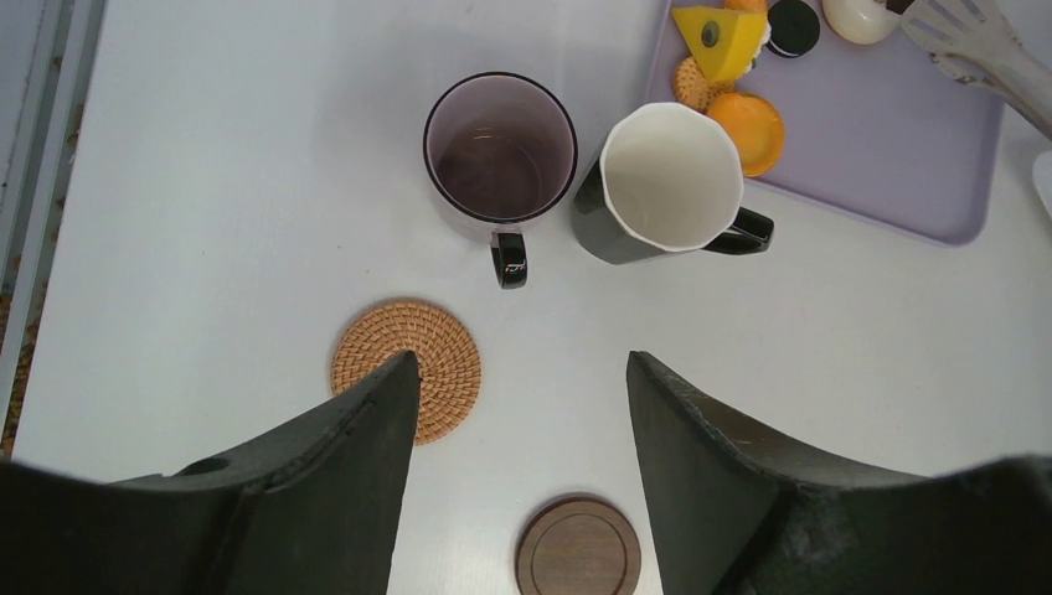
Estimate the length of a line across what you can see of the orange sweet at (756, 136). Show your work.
Actual size ≈ 6.2 cm
Edges: (730, 93), (774, 164)
Size in pixels = sqrt((774 - 730)^2 + (164 - 93)^2) = 84 px
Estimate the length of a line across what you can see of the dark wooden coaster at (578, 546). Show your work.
Actual size ≈ 8.5 cm
Edges: (520, 546), (638, 546)
Size in pixels = 638 - 520 = 118 px
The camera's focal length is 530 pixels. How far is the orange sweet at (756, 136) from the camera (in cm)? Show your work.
Distance from the camera = focal length * actual size / size in pixels = 530 * 6.2 / 84 = 39.1 cm
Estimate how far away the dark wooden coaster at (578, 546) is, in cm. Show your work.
Distance from the camera = focal length * actual size / size in pixels = 530 * 8.5 / 118 = 38.2 cm
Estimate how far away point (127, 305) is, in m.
0.345
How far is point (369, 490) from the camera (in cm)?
10.0
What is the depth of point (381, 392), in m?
0.111
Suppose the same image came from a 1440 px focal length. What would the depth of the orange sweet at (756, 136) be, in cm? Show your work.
Distance from the camera = focal length * actual size / size in pixels = 1440 * 6.2 / 84 = 106.3 cm
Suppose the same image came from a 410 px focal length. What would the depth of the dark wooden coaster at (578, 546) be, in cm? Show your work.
Distance from the camera = focal length * actual size / size in pixels = 410 * 8.5 / 118 = 29.5 cm
